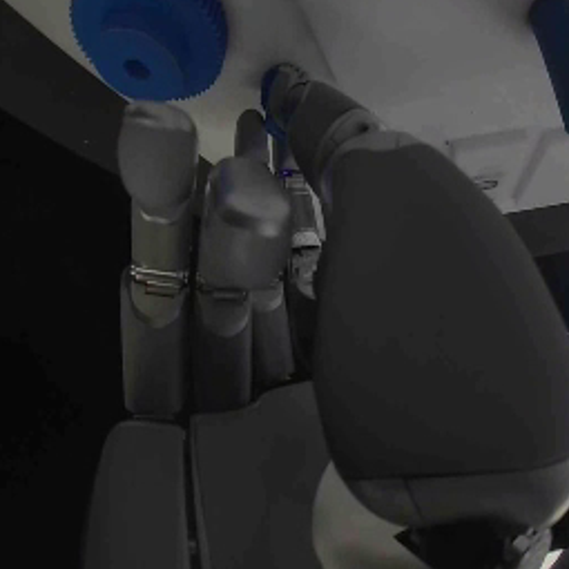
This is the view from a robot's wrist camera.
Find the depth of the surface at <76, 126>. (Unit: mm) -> It's about 171 mm away.
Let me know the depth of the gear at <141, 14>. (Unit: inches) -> Maybe 3.0 in.
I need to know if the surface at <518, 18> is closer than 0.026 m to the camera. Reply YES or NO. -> NO
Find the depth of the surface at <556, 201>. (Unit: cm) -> Roughly 22.5 cm from the viewpoint.
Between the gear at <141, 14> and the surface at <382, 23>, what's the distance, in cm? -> I get 8.1 cm.
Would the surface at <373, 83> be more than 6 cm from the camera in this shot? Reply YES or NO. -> YES
